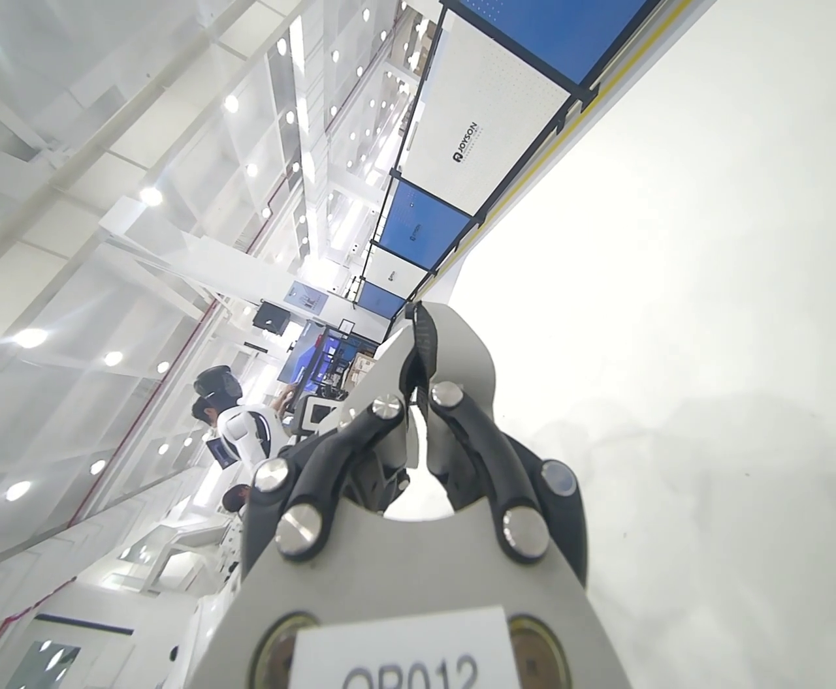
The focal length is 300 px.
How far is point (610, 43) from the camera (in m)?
1.67
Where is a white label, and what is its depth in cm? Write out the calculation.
Location: (462, 649)
Opposite edges: (294, 647), (511, 647)
Size in pixels = 511 - 294 = 217 px
Actual size ~ 3.4 cm
Distance = focal length * actual size / size in pixels = 300 * 3.4 / 217 = 4.7 cm
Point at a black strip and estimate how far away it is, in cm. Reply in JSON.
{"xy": [94, 625], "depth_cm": 410.8}
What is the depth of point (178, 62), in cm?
376.4
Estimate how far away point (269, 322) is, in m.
4.75
